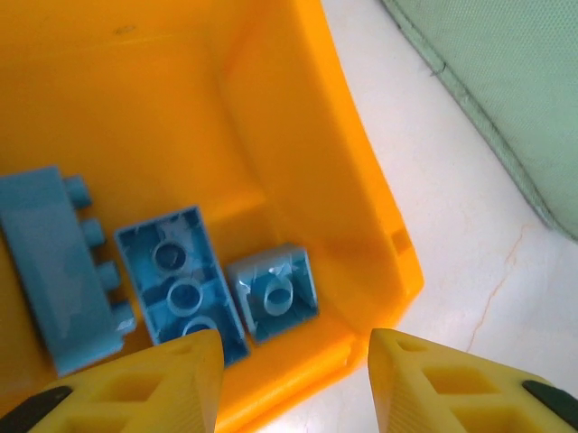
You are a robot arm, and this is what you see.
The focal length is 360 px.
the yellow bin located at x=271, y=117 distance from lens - 137 mm
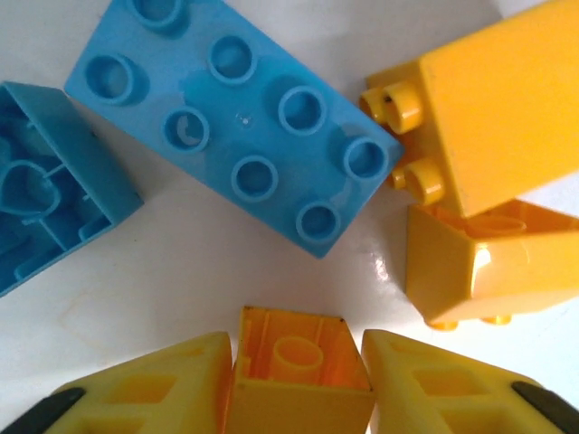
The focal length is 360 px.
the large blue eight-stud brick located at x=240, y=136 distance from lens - 71 mm
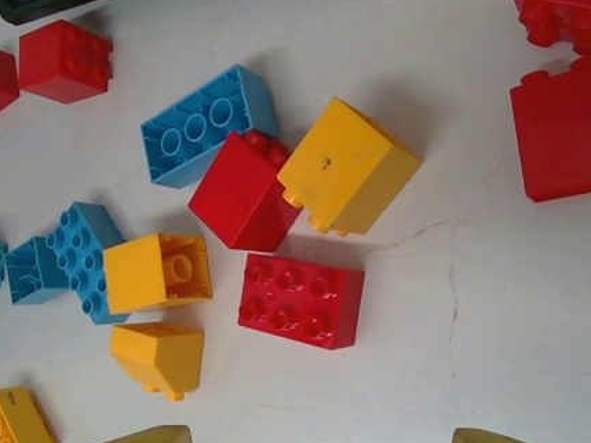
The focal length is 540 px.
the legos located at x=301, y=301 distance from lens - 216 mm
